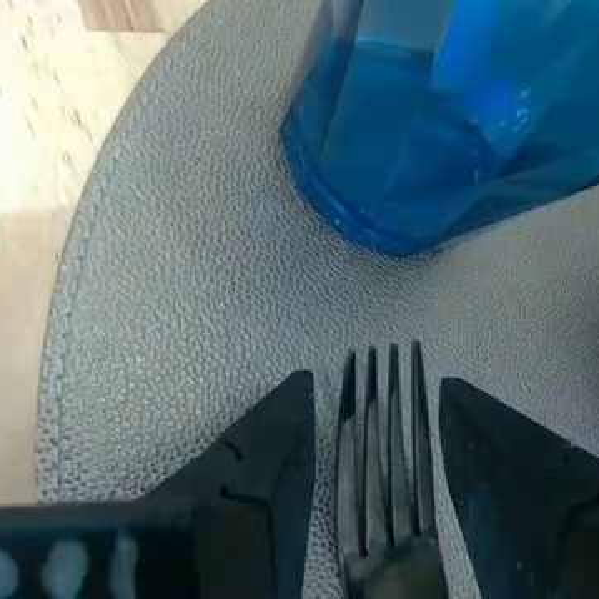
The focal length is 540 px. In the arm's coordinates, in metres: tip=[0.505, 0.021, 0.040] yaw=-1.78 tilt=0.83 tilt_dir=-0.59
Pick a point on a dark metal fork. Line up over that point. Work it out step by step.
Dark metal fork: at (398, 473)
Spot straight below the gripper: (350, 415)
Gap right in the picture: about 0.012 m
Gap up in the picture: about -0.013 m
Picture right, in the arm's axes = (cos(yaw), sin(yaw)) = (cos(-1.78), sin(-1.78)) = (-0.208, -0.978)
Picture up, in the arm's axes = (-sin(yaw), cos(yaw)) = (0.978, -0.208)
Move = gap right * picture right + gap up * picture up = 0.012 * (-0.208, -0.978) + (-0.013) * (0.978, -0.208) = (-0.015, -0.009) m
New position = tip + move = (0.505, 0.021) + (-0.015, -0.009) = (0.490, 0.012) m
Length of the move = sqrt((-0.015)^2 + (-0.009)^2) = 0.017 m
Already lined up (within 0.02 m)? 0.017 < 0.02, so yes
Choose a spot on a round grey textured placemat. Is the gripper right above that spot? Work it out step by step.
Round grey textured placemat: at (182, 348)
Spot straight below the gripper: (350, 415)
Gap right in the picture: about -0.039 m
Gap up in the picture: about 0.011 m
Picture right, in the arm's axes = (cos(yaw), sin(yaw)) = (cos(-1.78), sin(-1.78)) = (-0.208, -0.978)
Picture up, in the arm's axes = (-sin(yaw), cos(yaw)) = (0.978, -0.208)
Move = gap right * picture right + gap up * picture up = -0.039 * (-0.208, -0.978) + 0.011 * (0.978, -0.208) = (0.019, 0.036) m
New position = tip + move = (0.505, 0.021) + (0.019, 0.036) = (0.524, 0.057) m
Length of the move = sqrt(0.019^2 + 0.036^2) = 0.041 m
Lined up (within 0.02 m)? 0.041 >= 0.02, so no
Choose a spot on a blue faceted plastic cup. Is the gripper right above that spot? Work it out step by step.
Blue faceted plastic cup: at (529, 100)
Spot straight below the gripper: (350, 415)
Gap right in the picture: about 0.006 m
Gap up in the picture: about 0.041 m
Picture right, in the arm's axes = (cos(yaw), sin(yaw)) = (cos(-1.78), sin(-1.78)) = (-0.208, -0.978)
Picture up, in the arm's axes = (-sin(yaw), cos(yaw)) = (0.978, -0.208)
Move = gap right * picture right + gap up * picture up = 0.006 * (-0.208, -0.978) + 0.041 * (0.978, -0.208) = (0.039, -0.014) m
New position = tip + move = (0.505, 0.021) + (0.039, -0.014) = (0.544, 0.007) m
Length of the move = sqrt(0.039^2 + (-0.014)^2) = 0.041 m
Lined up (within 0.02 m)? 0.041 >= 0.02, so no
